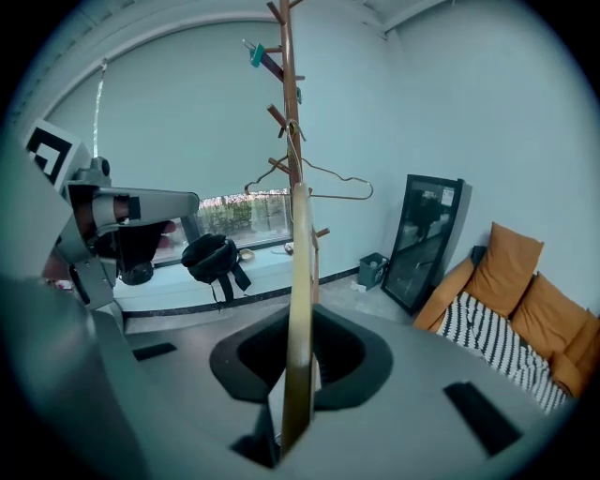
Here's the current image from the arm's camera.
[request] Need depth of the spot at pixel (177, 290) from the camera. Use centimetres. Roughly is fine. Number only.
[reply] 89
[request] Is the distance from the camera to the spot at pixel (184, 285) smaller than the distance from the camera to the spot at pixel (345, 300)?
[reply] yes
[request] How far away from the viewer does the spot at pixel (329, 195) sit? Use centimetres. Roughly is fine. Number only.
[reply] 105
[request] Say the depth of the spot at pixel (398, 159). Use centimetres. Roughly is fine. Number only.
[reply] 112
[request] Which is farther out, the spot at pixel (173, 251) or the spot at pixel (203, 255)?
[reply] spot at pixel (173, 251)
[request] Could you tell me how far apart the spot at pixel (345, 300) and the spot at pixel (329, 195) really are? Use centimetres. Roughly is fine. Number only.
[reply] 93
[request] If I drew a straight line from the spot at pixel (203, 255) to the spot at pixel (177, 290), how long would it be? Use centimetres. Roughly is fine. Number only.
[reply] 46
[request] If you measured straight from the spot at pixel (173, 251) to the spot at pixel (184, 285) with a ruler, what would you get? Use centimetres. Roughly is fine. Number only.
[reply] 43
